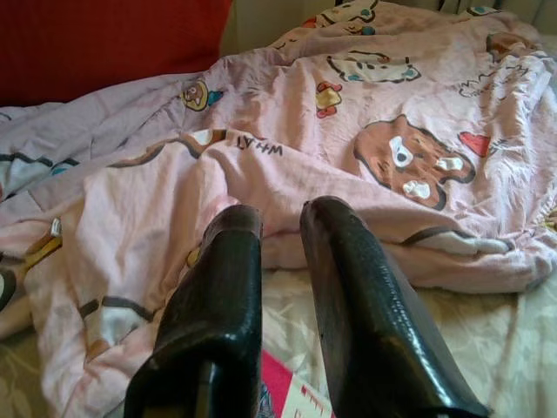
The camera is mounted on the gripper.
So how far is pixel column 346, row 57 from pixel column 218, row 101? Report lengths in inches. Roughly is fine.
I get 14 inches.
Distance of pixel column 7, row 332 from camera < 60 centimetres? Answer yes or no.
yes
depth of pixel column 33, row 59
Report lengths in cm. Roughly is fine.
Pixel column 33, row 59 sits about 49 centimetres away.
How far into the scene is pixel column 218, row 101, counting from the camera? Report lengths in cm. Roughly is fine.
I'd estimate 66 centimetres.
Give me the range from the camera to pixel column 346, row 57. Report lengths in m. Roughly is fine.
Depth: 0.83 metres.
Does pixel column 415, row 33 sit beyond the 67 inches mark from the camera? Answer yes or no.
no
